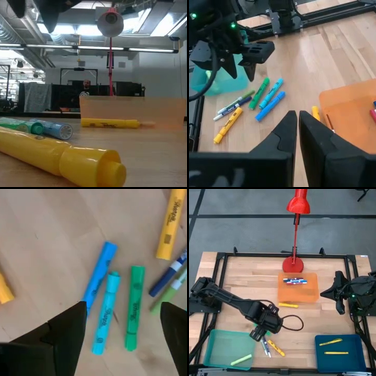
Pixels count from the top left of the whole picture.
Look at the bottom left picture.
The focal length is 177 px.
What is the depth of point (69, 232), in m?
0.244
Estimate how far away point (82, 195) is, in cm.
23.6
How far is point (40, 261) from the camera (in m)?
0.253
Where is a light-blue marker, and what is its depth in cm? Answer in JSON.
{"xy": [106, 313], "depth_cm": 24.1}
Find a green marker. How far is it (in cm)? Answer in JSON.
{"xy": [135, 309], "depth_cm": 23.8}
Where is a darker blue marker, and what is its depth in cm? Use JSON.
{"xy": [98, 278], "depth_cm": 23.5}
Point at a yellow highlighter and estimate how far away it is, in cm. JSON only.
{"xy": [171, 219], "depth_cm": 21.9}
